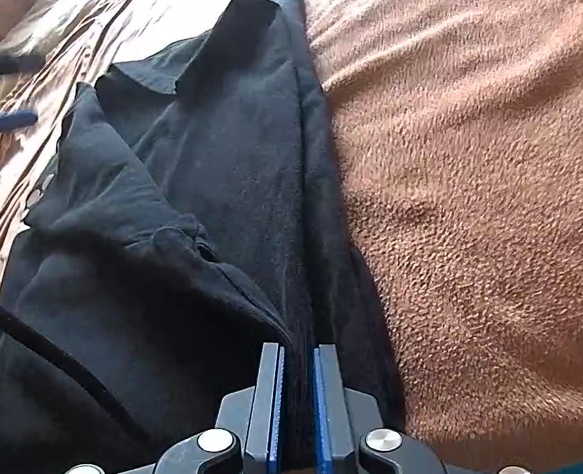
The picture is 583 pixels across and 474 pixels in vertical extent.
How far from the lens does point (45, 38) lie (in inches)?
37.42

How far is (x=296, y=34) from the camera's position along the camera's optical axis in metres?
0.240

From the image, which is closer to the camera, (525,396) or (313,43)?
(525,396)

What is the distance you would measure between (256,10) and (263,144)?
125 millimetres

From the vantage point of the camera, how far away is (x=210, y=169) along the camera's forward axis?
202mm

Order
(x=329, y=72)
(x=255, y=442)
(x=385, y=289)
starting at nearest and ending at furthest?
(x=255, y=442)
(x=385, y=289)
(x=329, y=72)

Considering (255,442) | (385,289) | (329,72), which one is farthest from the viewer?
(329,72)

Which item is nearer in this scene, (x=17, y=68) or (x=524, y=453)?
(x=524, y=453)

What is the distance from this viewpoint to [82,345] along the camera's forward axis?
0.555ft

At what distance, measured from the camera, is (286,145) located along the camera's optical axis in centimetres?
18.3

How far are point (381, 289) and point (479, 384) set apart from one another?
1.74 inches

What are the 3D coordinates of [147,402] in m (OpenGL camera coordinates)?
(-0.052, -0.059, -0.147)

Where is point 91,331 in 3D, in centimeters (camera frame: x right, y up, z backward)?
(-8.5, -3.9, -17.2)

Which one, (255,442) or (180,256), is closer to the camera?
(255,442)

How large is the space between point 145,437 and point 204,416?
0.024 metres

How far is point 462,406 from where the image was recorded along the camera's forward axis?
10.8cm

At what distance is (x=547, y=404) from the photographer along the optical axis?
0.096 metres

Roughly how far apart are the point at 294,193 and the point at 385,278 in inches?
1.87

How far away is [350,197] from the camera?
165 millimetres

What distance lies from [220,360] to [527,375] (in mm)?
100

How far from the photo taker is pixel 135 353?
0.525ft

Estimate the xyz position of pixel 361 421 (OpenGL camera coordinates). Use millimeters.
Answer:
(15, -39, -88)
